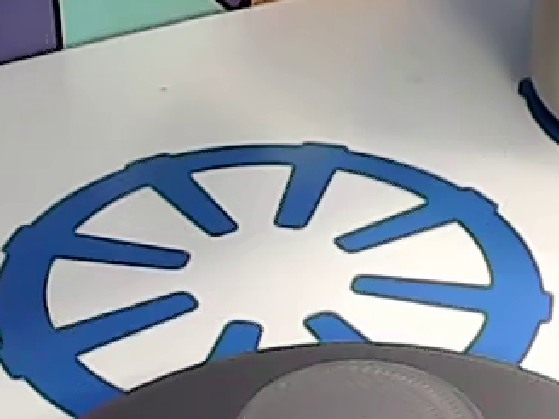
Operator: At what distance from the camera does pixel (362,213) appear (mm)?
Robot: The camera is 228mm from pixel (362,213).
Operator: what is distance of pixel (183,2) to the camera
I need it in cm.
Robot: I'd estimate 31.9cm.
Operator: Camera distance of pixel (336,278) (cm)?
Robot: 20.7cm or so.
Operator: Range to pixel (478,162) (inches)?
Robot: 9.7in from the camera.
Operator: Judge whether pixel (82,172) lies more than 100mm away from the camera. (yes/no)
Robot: yes
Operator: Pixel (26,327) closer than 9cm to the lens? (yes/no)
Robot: no
